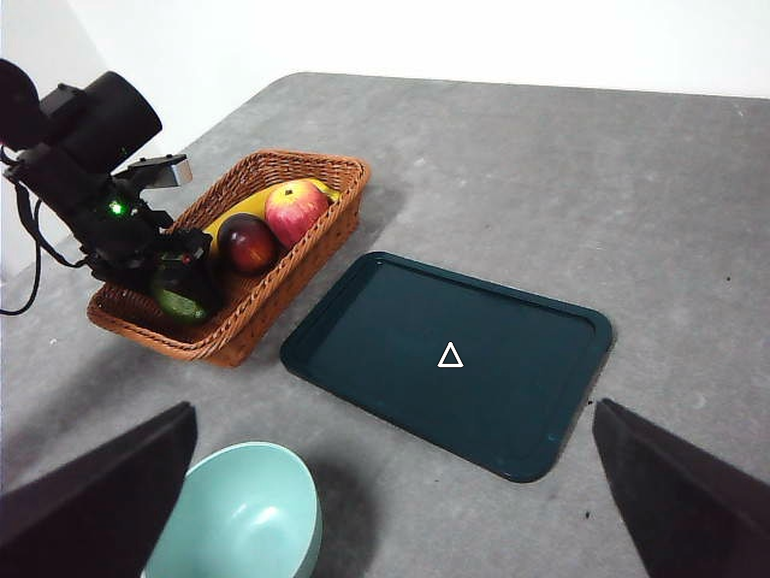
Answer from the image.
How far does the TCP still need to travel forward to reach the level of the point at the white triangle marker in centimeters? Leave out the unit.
31.4
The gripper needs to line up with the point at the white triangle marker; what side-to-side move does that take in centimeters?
4.8 right
